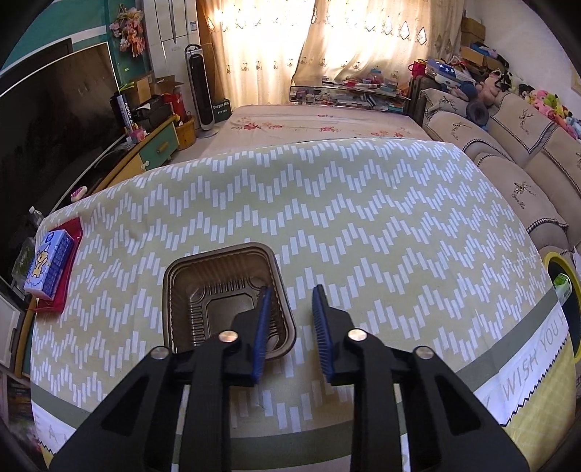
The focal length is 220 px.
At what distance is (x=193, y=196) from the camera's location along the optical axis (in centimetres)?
17.8

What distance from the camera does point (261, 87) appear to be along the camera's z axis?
83.24 inches

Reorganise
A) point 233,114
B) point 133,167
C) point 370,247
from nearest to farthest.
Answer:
point 370,247 → point 133,167 → point 233,114

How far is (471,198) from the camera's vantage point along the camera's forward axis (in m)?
0.189

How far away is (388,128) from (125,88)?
2.130 meters

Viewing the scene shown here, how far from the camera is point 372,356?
64 mm

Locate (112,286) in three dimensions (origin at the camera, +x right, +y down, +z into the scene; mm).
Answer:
(-140, 39, 132)

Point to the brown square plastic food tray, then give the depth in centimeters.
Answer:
[225,291], 13.2 centimeters

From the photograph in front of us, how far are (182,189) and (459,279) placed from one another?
0.793ft

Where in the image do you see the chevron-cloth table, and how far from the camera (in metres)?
(363, 225), 0.169 metres

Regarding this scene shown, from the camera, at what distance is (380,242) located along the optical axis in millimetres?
159

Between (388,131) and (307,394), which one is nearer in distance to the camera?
(307,394)

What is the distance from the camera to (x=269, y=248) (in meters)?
0.123

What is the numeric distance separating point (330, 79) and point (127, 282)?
8.770ft

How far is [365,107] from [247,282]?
7.718 ft

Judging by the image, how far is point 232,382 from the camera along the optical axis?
6.2 centimetres

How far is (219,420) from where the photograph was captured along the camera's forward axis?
1.62 inches

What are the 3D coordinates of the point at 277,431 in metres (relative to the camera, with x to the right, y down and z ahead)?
(-0.006, 0.100, 0.082)

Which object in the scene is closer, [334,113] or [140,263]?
[140,263]
